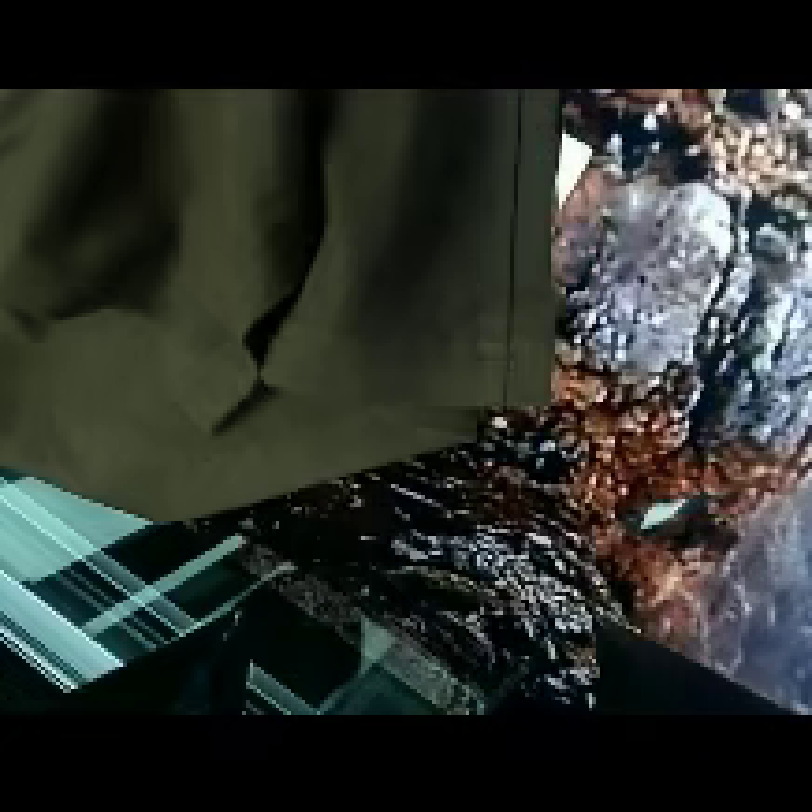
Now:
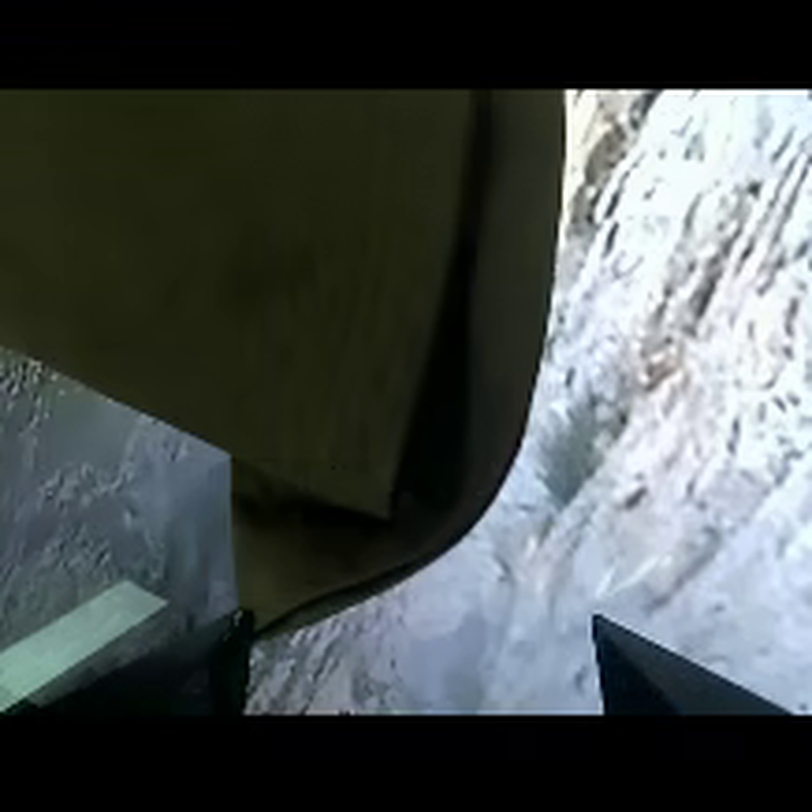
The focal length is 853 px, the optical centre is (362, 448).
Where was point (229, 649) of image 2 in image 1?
on the gripper
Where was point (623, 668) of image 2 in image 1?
on the gripper
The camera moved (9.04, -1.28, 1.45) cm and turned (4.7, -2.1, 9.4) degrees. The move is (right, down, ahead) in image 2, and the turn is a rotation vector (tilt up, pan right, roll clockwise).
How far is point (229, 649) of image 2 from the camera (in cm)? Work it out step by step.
In image 1: it moves with the camera, so can't triangulate
Estimated depth ≈ 17.6 cm
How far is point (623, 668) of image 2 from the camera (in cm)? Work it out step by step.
In image 1: it moves with the camera, so can't triangulate
Estimated depth ≈ 16.8 cm
